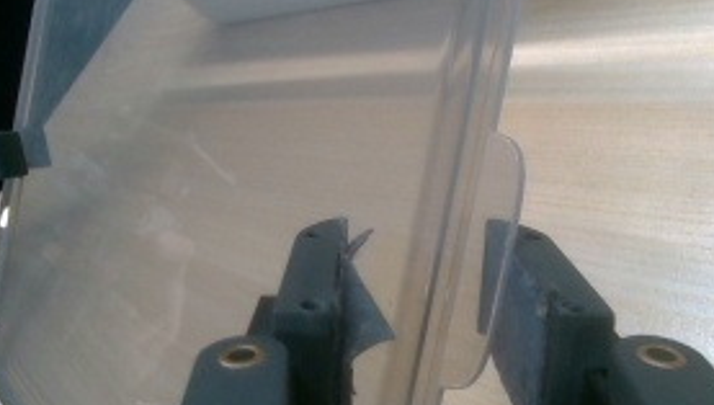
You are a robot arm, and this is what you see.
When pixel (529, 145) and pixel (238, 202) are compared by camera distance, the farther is pixel (238, 202).
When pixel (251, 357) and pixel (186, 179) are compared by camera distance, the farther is pixel (186, 179).
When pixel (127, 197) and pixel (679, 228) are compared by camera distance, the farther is pixel (127, 197).
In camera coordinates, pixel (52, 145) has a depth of 33.1 cm.
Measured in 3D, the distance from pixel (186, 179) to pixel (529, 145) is 17.2 cm.
